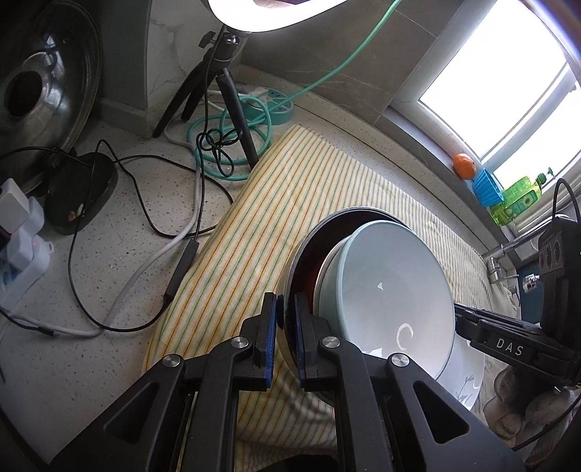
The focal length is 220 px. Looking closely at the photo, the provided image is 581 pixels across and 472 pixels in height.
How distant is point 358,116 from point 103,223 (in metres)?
0.53

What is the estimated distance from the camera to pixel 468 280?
350 mm

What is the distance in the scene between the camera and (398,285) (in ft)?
0.47

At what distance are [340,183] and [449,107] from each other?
0.48 metres

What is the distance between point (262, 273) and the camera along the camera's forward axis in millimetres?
226

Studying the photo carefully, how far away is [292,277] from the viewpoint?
119 millimetres

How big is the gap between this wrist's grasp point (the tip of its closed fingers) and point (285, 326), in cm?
2.4

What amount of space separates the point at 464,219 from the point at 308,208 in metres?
0.55

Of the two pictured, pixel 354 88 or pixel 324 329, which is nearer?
pixel 324 329

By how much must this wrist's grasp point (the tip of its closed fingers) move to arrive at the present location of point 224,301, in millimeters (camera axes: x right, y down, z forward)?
(-58, 22, 68)

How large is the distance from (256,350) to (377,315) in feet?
0.29

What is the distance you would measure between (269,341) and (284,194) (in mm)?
218

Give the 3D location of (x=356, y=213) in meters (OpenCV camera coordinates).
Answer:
(0.049, -0.019, 0.150)

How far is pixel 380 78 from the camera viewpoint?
0.34 meters

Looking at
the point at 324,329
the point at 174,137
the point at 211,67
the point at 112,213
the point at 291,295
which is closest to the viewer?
the point at 324,329

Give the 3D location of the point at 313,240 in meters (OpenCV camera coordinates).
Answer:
(0.016, 0.000, 0.133)

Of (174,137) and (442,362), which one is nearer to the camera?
(442,362)

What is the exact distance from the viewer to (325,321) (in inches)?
3.74

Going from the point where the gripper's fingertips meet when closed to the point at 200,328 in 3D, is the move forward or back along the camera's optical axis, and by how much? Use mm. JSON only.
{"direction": "forward", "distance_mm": 50}

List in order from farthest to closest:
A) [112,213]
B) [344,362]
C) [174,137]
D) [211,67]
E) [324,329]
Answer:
[174,137], [112,213], [211,67], [324,329], [344,362]

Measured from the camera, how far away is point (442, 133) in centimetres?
45.7

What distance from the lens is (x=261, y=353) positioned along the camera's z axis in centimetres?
7.4

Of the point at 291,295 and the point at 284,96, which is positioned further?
the point at 284,96

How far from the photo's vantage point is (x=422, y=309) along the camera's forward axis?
0.14 meters

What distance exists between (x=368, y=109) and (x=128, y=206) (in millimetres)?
496

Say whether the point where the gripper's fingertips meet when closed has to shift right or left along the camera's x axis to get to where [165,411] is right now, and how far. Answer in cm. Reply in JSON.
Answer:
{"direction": "left", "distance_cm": 3.4}

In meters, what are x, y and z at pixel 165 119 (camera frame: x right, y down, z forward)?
(-0.177, -0.178, 0.255)
